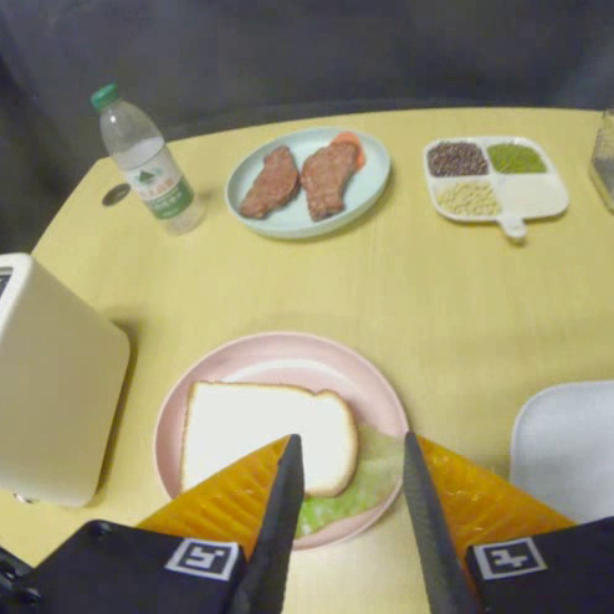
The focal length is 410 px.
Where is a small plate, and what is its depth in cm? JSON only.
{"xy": [287, 224], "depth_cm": 47.0}
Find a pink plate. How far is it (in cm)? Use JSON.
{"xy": [282, 357], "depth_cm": 34.1}
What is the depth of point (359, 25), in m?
0.573
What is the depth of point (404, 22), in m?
0.562
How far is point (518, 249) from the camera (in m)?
0.410
